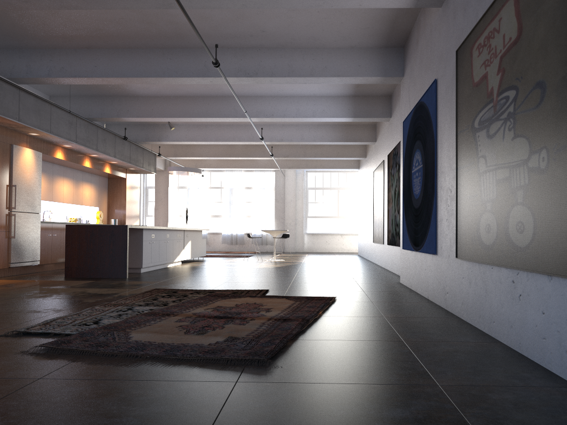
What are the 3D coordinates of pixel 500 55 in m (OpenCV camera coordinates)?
(1.51, -1.29, 3.78)

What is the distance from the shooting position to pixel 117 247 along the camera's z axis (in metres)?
8.87

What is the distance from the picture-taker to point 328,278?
9181mm

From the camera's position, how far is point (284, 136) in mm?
14100

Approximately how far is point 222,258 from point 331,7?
1172 centimetres

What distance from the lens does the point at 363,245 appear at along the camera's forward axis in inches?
697

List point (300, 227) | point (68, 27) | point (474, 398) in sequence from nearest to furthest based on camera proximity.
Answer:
1. point (474, 398)
2. point (68, 27)
3. point (300, 227)

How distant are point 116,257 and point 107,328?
5228mm

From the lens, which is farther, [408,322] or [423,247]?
[423,247]

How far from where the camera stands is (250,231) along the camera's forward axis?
22705 mm

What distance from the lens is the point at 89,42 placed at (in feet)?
26.7

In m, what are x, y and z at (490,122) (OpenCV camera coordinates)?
(1.52, -0.82, 4.00)

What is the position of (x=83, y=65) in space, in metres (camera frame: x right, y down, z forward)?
(-3.77, -2.71, 8.39)

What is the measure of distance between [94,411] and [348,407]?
116 centimetres

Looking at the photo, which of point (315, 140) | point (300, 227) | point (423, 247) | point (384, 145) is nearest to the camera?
point (423, 247)

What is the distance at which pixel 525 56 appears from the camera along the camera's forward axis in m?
3.33

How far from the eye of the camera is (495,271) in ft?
12.8

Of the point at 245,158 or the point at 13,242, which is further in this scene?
the point at 245,158

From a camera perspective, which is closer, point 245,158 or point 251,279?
point 251,279

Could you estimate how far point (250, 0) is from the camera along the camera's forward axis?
5.57m

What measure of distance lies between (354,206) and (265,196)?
13.5ft

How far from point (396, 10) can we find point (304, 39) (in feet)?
5.42

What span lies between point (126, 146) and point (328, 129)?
18.3 feet
